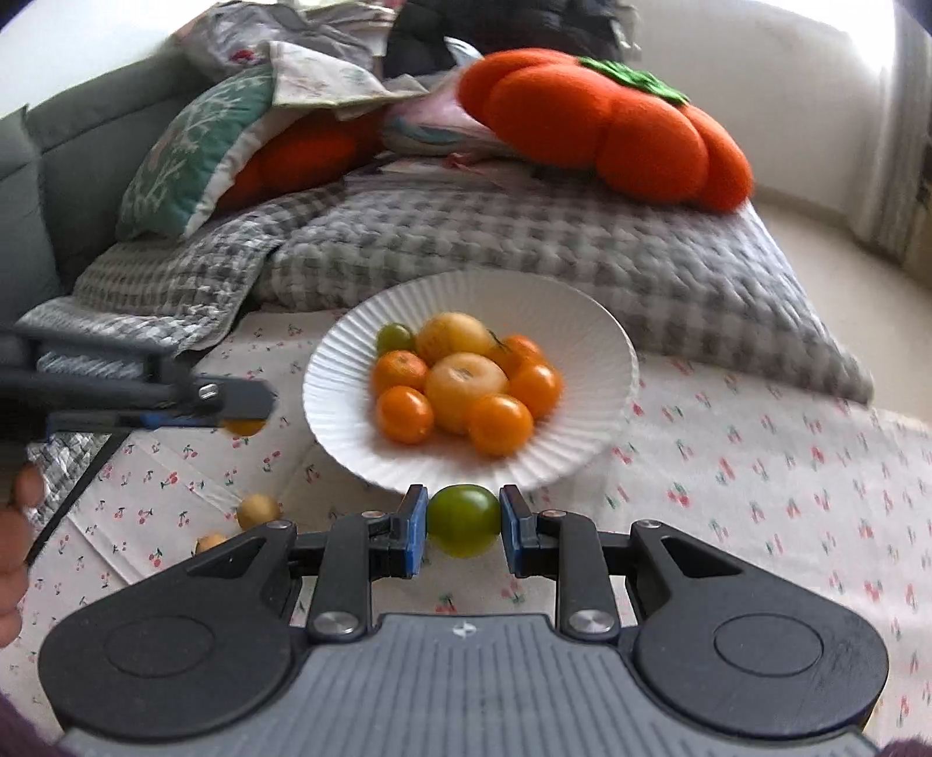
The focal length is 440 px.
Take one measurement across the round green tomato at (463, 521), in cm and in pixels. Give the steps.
Real size ~ 2.4 cm
Endpoints: (463, 484), (463, 558)
Size in the image = 558 - 484 = 74 px
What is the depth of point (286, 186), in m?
0.53
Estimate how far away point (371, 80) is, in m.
0.49
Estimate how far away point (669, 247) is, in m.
0.32
